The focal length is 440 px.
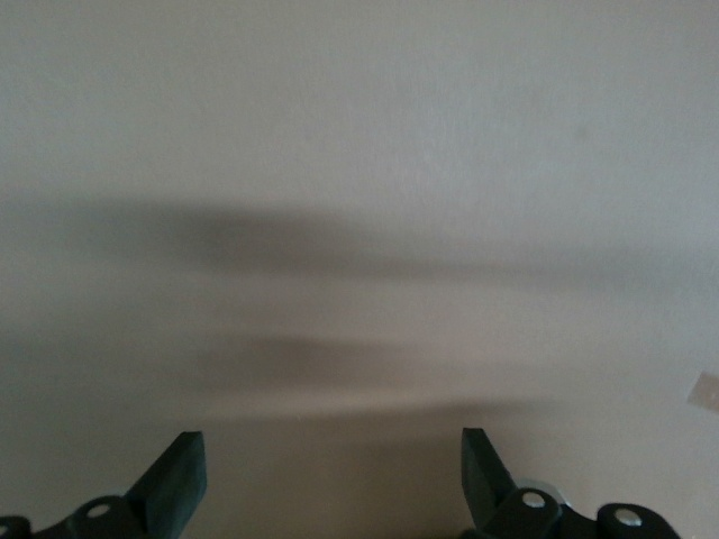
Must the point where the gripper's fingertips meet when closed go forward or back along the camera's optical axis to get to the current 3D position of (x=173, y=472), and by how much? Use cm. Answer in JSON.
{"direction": "back", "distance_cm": 3.9}

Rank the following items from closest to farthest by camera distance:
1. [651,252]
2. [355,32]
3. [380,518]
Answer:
[355,32] → [651,252] → [380,518]

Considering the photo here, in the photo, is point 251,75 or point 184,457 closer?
point 184,457

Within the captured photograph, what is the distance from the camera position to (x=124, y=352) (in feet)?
0.868

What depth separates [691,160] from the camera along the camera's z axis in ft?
0.843

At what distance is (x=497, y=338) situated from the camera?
0.902 feet

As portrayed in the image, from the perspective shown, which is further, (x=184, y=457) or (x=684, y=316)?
(x=684, y=316)

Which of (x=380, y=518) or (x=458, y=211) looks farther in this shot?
(x=380, y=518)

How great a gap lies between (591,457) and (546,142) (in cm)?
21.3

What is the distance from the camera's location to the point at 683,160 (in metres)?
0.257

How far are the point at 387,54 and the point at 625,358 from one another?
0.788 feet

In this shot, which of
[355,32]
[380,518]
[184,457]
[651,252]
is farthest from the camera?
[380,518]

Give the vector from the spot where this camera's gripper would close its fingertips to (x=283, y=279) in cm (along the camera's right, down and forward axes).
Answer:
(-3.7, -5.9, 9.6)

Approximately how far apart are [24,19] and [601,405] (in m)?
0.405

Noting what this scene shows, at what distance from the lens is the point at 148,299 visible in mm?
259

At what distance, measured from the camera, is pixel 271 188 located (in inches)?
9.82

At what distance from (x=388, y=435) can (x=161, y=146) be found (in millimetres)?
223

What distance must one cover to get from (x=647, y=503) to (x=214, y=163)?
0.368 meters

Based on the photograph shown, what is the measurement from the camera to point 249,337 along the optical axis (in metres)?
0.267

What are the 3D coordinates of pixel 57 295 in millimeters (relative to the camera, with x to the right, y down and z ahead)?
(-181, 13, 256)

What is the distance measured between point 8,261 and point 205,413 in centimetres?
14.5

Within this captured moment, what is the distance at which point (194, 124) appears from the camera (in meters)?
0.240

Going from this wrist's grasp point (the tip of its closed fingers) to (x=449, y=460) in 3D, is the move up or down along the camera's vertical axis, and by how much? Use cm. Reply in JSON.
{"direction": "down", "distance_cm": 6.3}

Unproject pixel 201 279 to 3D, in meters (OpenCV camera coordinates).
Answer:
(-0.096, 0.003, 0.258)

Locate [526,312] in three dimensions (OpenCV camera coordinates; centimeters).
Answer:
(10.2, 2.4, 27.2)

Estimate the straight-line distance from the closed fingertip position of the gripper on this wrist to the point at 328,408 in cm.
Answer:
11.8

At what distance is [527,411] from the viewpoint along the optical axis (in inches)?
11.25
